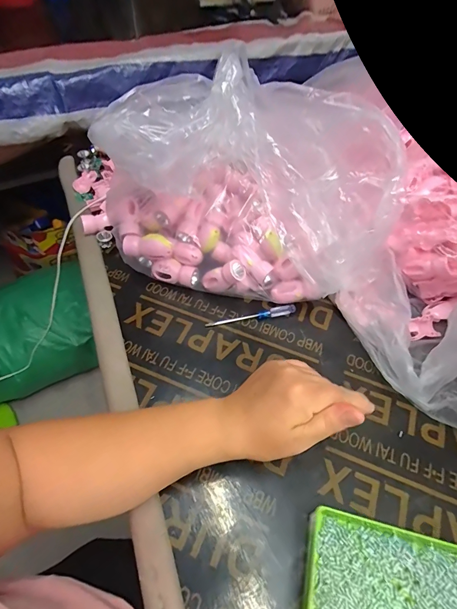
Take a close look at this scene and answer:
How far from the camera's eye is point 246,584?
31.1cm

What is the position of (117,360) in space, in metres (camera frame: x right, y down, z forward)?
(-0.139, 0.071, 0.424)

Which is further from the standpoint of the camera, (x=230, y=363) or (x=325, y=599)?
(x=230, y=363)

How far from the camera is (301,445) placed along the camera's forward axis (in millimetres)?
294

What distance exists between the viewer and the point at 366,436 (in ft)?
1.271

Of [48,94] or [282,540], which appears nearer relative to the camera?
[282,540]

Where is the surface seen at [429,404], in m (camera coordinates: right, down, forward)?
(0.232, 0.115, 0.390)

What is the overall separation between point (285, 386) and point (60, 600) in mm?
298

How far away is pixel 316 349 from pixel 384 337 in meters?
0.084

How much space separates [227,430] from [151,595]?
0.155 meters

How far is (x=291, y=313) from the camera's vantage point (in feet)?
1.573

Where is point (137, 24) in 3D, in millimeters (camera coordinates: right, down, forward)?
(-287, -878, 1063)

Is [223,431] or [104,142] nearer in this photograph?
[223,431]

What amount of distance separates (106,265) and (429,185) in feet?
1.591

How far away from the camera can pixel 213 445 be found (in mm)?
309

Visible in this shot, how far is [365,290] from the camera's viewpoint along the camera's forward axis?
0.447 m

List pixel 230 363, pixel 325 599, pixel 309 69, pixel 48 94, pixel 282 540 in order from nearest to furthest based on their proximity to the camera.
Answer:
pixel 325 599 < pixel 282 540 < pixel 230 363 < pixel 48 94 < pixel 309 69

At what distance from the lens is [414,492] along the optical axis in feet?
1.168

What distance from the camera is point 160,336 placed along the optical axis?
45.7 centimetres

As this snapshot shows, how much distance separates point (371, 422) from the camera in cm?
39.7

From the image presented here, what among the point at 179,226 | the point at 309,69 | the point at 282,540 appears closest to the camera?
the point at 282,540

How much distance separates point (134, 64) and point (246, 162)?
0.451m

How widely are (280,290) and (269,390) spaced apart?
0.642 feet
